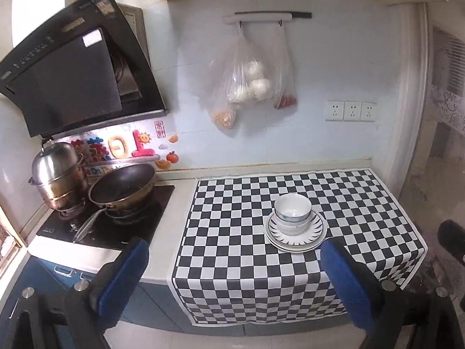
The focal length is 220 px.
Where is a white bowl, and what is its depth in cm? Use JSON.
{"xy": [292, 207], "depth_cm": 62.9}
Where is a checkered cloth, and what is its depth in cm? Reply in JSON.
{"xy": [230, 276], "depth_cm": 57.7}
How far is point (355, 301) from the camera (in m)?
0.073
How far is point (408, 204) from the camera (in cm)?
75.6
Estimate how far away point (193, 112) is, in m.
0.882
